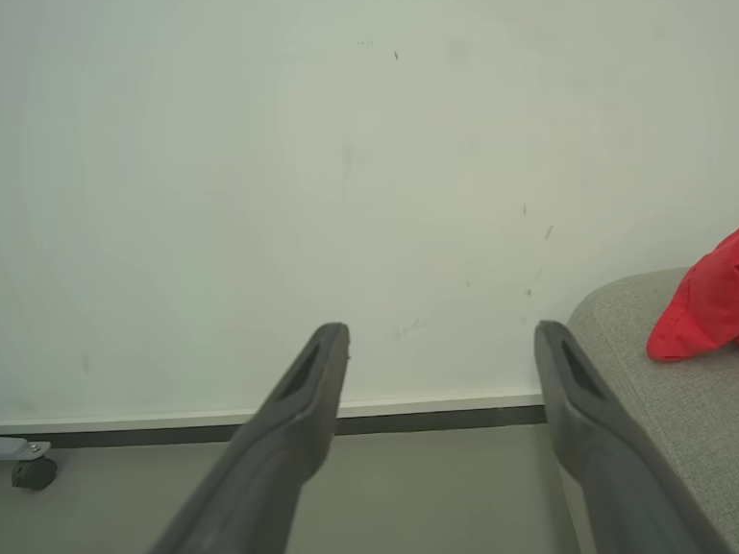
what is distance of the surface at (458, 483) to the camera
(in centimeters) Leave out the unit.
68.4
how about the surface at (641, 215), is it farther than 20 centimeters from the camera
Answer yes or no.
yes
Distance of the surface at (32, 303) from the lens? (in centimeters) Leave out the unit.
85.2
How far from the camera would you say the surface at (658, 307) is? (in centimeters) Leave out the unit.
40.9
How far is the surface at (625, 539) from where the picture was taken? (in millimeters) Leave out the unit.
54
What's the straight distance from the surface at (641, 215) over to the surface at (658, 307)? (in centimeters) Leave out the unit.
23.4
